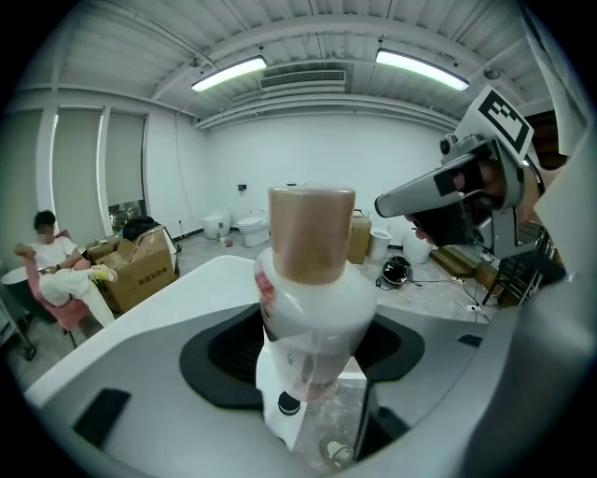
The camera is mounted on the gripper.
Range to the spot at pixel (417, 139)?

Somewhere near 174.2cm.

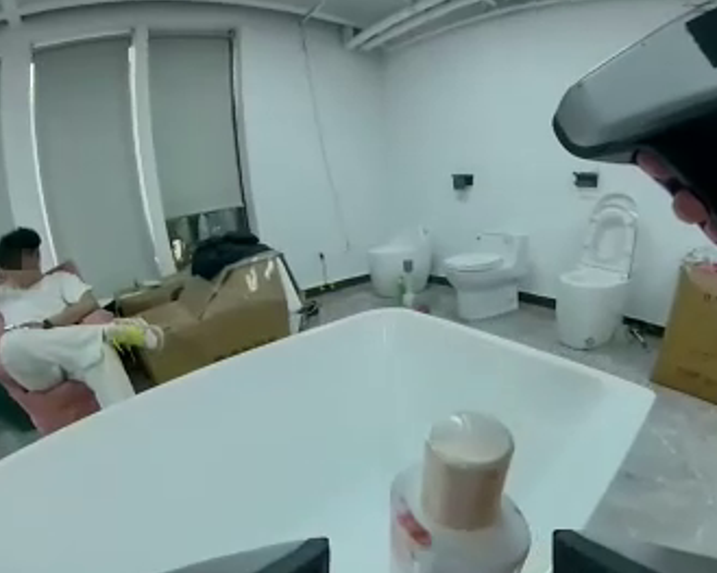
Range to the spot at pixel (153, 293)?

Somewhere near 204.2cm.

